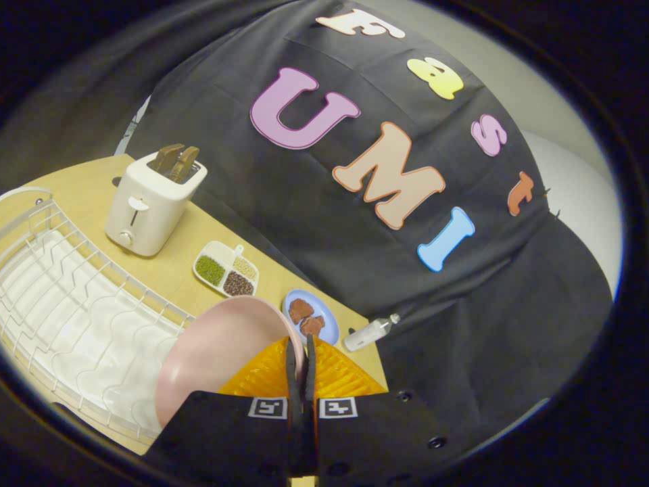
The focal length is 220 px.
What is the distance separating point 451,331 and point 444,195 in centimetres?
72.6

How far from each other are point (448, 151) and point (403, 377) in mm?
1159

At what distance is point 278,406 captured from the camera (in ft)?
0.185

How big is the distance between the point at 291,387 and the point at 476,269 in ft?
3.612

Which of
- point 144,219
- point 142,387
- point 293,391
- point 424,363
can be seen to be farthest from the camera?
point 424,363

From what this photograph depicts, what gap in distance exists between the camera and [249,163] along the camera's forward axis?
659 millimetres

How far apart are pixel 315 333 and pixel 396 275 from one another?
0.480 metres

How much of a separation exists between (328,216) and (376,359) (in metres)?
0.602

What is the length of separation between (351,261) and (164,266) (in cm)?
63.5

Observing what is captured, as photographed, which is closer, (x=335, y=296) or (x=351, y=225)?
(x=351, y=225)

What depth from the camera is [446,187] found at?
738 millimetres

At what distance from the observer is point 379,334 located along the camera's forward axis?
57.0 cm

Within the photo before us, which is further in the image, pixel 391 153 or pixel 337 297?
pixel 337 297

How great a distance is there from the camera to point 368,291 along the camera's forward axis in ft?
2.934

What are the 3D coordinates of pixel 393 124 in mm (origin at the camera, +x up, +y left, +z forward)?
(469, -249, 632)

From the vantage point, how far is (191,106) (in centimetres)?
52.8

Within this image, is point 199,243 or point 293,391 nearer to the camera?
point 293,391

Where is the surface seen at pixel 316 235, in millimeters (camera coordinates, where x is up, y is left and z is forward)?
(32, 27, 787)

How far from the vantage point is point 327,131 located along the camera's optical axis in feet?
2.078

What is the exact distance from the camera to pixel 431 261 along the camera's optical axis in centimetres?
85.9

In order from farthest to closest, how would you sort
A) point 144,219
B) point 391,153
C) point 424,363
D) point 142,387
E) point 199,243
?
point 424,363
point 391,153
point 199,243
point 144,219
point 142,387

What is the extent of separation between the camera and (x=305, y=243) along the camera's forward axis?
0.799 m

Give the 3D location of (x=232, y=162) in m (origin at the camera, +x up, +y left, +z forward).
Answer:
(0.315, 0.298, 0.652)
